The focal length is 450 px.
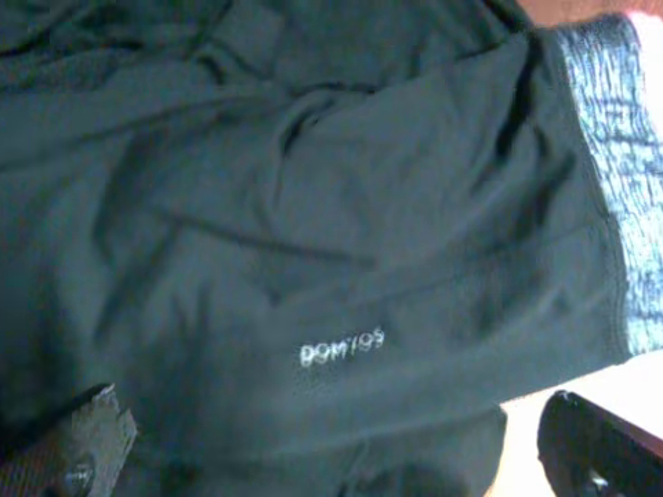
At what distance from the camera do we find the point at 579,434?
3.18 inches

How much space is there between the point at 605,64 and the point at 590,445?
22.6 cm

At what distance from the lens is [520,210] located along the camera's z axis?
0.751ft

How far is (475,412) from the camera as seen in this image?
21.7 centimetres

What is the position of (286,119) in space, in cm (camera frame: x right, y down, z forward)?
(-2.3, -6.6, 22.9)

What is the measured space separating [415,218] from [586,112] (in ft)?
0.356

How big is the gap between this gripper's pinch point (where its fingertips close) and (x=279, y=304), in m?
0.128

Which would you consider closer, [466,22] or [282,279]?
[282,279]

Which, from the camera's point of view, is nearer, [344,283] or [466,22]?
[344,283]

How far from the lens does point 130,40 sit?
0.791 feet

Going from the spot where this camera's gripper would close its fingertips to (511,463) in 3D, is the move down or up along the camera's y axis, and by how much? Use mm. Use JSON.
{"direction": "down", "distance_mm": 74}

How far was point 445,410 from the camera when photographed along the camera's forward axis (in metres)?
0.215

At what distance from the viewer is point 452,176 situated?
227mm

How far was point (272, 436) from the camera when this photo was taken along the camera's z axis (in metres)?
0.203

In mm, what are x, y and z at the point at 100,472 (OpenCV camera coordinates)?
(-45, 43, 86)

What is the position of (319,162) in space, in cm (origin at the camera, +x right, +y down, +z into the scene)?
(-0.6, -4.4, 23.1)

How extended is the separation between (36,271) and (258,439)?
0.451 feet

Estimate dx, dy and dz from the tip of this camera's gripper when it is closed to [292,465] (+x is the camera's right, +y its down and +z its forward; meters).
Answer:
(-0.019, 0.068, 0.116)

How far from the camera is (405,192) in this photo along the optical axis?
0.227 metres

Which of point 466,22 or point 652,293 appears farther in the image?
point 466,22

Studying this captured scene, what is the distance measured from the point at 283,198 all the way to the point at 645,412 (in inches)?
8.32

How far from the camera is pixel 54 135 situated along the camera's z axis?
23.5cm

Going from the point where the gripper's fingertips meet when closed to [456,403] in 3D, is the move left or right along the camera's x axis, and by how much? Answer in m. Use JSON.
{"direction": "right", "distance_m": 0.060}

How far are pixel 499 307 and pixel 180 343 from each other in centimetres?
15.5

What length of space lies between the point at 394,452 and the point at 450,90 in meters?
0.186
